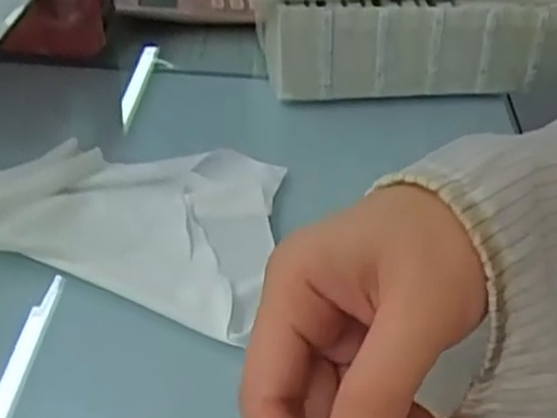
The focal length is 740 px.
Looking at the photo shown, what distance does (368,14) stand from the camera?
0.462 m

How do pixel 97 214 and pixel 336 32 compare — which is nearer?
pixel 97 214

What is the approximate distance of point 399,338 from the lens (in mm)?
212

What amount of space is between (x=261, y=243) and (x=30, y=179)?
0.128 m

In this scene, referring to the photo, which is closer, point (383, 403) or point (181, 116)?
point (383, 403)

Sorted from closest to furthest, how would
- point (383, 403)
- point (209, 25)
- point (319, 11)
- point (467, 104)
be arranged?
point (383, 403), point (319, 11), point (467, 104), point (209, 25)

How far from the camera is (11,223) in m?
0.372

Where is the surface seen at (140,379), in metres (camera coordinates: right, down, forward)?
(-0.064, 0.079, 0.354)

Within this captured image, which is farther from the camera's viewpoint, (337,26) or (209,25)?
(209,25)

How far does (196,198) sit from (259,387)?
0.617 ft

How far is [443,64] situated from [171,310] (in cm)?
25.3

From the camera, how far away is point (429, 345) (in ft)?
0.693

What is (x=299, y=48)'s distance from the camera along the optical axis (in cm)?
46.4

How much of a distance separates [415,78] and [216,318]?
23.5 centimetres

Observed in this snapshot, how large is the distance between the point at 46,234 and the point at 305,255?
187 millimetres

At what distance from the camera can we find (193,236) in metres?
0.383

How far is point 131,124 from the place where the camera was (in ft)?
1.842

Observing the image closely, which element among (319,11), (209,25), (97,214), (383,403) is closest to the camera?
(383,403)

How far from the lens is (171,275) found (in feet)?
1.194

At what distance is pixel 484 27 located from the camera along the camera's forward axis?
18.61 inches

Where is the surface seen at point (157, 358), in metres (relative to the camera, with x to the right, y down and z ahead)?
(-0.056, 0.069, 0.350)

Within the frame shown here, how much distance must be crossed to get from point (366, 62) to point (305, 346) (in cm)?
29.1

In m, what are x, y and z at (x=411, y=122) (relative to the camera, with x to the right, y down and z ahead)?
(0.093, -0.060, 0.512)
